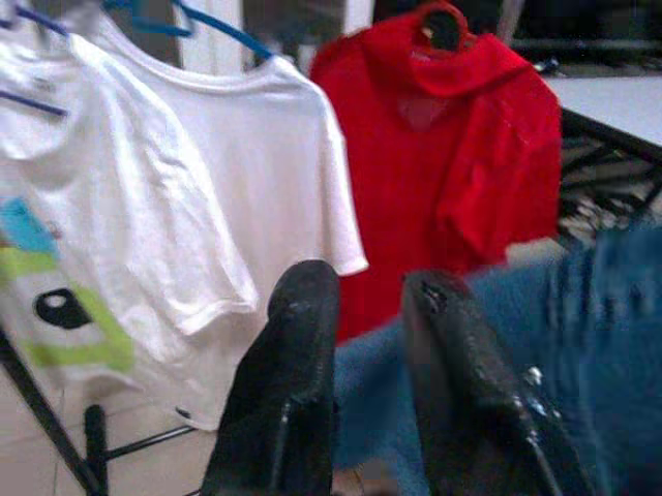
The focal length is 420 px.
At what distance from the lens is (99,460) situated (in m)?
0.815

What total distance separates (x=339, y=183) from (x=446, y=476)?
40.8 centimetres

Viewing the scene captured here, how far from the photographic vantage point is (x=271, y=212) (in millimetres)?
504

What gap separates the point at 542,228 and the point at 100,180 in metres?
0.594

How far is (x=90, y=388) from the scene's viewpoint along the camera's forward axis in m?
0.936

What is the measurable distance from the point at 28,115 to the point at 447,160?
0.508 meters

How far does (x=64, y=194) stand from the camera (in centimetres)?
45.1

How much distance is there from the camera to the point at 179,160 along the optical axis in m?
0.412

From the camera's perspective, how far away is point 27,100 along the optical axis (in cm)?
38.8

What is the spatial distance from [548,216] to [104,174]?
0.588 m

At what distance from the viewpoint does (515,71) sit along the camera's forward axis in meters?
0.525

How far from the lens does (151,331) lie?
0.550 metres

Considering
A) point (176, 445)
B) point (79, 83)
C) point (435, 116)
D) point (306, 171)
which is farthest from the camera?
point (176, 445)

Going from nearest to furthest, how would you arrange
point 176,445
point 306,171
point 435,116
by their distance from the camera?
point 306,171 → point 435,116 → point 176,445

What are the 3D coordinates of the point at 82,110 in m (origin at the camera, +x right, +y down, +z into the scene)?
(-0.234, -0.128, 0.388)

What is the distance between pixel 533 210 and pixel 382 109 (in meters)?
0.266

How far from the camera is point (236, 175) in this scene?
0.480 meters

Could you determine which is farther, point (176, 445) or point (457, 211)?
point (176, 445)

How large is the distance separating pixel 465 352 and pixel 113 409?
1.023 m

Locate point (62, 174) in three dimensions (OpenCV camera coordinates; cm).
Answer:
(-27.8, -7.6, 42.7)

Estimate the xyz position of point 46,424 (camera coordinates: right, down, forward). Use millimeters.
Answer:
(-480, 293, 696)

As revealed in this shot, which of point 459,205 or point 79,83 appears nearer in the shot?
point 79,83

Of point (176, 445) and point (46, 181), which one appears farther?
point (176, 445)
